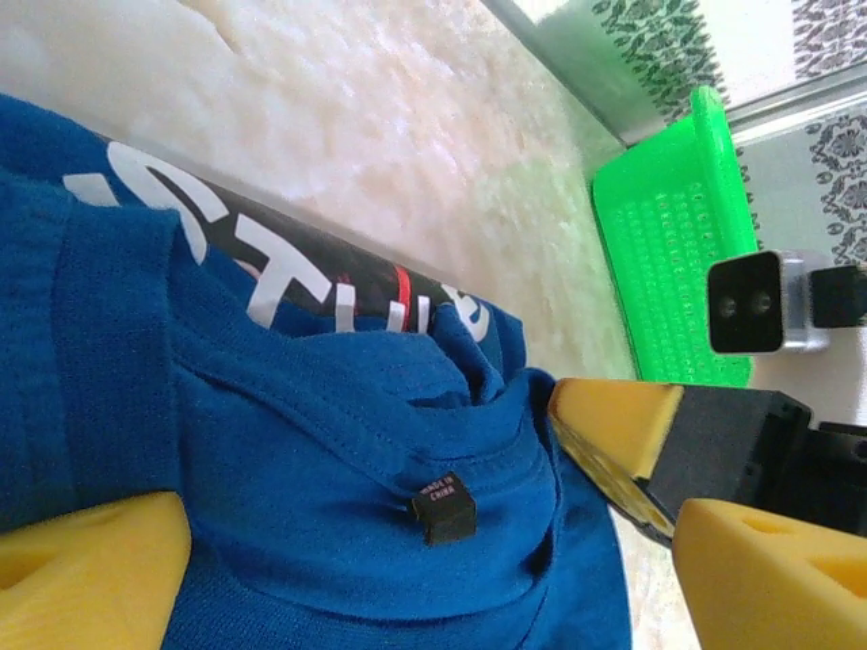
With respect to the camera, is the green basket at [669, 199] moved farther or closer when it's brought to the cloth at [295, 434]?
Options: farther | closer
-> closer
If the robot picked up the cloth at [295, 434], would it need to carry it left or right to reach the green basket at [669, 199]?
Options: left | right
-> right
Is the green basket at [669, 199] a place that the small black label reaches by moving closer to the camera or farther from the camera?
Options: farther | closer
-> farther
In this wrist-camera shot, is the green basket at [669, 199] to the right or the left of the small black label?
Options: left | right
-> right
